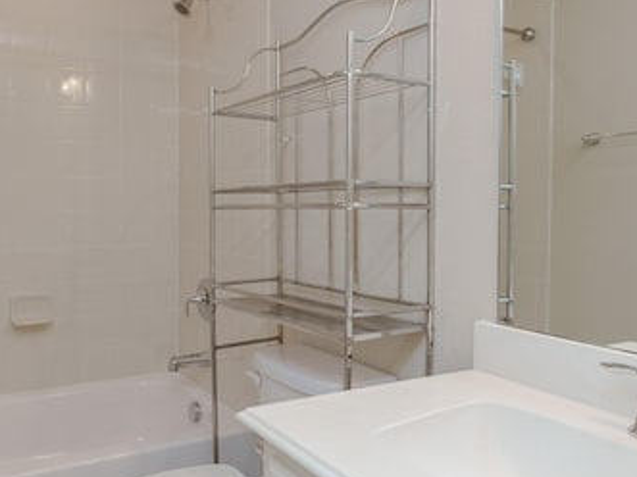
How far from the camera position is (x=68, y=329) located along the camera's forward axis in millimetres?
2151

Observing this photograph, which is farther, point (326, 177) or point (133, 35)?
point (133, 35)

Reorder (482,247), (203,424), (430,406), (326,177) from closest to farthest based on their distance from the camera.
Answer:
(430,406) → (482,247) → (326,177) → (203,424)

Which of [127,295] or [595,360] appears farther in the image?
[127,295]

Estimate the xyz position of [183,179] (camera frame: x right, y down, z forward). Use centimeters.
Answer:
(-64, -28, 238)

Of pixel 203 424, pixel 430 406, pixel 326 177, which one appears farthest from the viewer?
pixel 203 424

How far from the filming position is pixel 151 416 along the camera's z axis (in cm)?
227

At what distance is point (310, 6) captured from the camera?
5.24ft

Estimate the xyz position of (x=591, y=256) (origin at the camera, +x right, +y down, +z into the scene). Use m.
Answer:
(0.47, 0.03, 1.07)

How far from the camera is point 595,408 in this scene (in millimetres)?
961

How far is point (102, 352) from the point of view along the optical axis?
225 centimetres

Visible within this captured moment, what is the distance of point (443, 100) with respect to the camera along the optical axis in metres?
1.24

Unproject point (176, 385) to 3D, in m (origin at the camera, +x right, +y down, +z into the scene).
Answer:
(-0.65, 0.66, 2.30)

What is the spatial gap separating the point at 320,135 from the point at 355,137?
0.59 feet

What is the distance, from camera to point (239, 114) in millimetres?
1742

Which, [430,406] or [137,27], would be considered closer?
[430,406]

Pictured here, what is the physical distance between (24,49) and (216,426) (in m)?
1.68

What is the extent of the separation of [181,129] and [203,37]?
43 cm

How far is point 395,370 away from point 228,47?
137 centimetres

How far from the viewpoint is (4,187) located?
196 cm

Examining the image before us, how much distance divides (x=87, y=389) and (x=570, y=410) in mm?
1872

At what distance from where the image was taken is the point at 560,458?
878 millimetres

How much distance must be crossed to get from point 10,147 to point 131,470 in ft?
4.46
